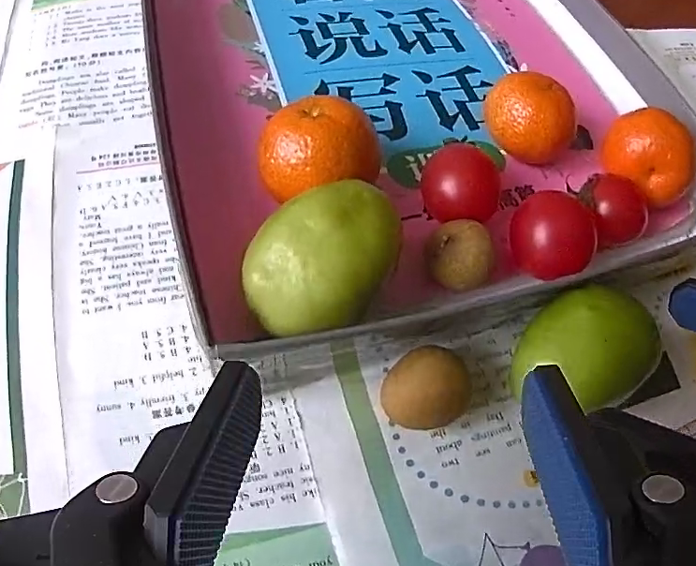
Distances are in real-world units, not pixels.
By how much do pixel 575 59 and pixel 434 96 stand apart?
0.328 feet

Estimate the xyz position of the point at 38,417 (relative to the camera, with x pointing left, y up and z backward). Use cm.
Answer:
(9.7, -4.4, -16.0)

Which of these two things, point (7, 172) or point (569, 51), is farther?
point (569, 51)

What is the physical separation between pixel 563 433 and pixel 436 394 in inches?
2.82

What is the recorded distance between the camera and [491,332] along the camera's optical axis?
0.651 ft

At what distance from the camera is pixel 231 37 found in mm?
243

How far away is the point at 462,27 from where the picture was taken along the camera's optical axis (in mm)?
272

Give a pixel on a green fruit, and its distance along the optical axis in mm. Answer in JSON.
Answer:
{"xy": [318, 255], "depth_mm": 150}

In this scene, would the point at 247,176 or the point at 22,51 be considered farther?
the point at 22,51

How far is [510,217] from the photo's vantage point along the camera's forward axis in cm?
21.4

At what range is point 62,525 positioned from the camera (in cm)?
7.1

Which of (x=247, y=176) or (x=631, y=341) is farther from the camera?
(x=247, y=176)

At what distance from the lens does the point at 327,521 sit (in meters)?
0.160

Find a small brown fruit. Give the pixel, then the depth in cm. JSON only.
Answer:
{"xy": [424, 386], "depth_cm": 16.3}

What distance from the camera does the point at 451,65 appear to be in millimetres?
255

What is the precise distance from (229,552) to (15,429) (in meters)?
0.076

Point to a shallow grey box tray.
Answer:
(606, 7)

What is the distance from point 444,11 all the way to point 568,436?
0.829 ft

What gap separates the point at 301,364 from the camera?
161 mm

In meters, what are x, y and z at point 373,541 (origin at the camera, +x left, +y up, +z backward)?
(-0.006, -0.076, -0.158)
